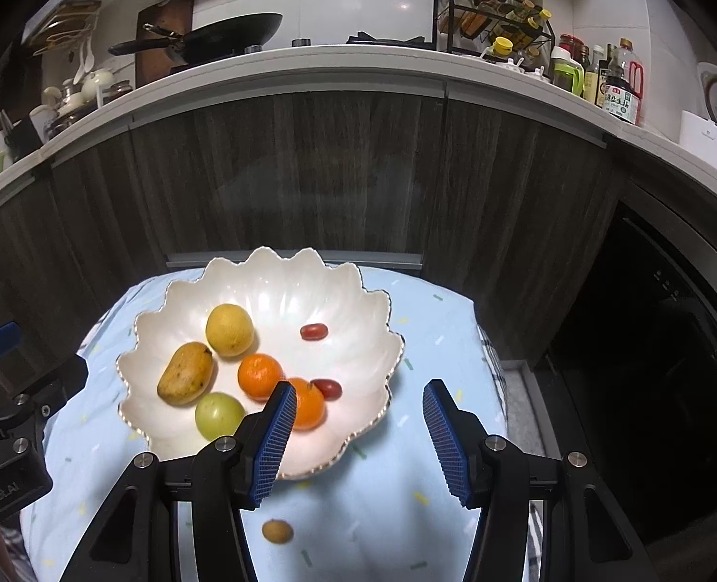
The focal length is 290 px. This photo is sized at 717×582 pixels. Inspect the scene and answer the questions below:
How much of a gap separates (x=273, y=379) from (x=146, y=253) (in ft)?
1.85

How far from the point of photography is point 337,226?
1.758 feet

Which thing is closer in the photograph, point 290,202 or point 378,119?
point 378,119

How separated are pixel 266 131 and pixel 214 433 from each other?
0.44 meters

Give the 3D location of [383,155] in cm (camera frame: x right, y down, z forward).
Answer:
(4.0, -22.4, 44.8)

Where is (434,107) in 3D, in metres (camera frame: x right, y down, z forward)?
(0.118, -0.293, 0.389)

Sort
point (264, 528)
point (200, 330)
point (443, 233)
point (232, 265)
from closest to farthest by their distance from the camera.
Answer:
point (264, 528), point (200, 330), point (232, 265), point (443, 233)

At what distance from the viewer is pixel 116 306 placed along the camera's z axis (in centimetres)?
35.0

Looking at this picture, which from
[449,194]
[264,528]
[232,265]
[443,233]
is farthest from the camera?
[443,233]

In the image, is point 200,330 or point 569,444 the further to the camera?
point 569,444

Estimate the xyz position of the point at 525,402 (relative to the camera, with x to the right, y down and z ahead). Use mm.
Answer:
(512, 332, 745)

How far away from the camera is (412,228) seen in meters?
0.53

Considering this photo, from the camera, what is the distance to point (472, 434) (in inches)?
3.01

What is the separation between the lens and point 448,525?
16.8 cm

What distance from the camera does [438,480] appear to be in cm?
20.2

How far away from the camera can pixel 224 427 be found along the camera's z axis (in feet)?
0.67

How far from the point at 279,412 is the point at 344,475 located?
16.3 centimetres

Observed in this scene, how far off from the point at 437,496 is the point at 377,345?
14.9 centimetres

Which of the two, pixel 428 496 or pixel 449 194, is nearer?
pixel 428 496

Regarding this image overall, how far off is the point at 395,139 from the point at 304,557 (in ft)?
1.76

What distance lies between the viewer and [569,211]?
1.551 ft

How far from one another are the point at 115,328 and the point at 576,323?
0.90 meters

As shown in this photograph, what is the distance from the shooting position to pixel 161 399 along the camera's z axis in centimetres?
23.0
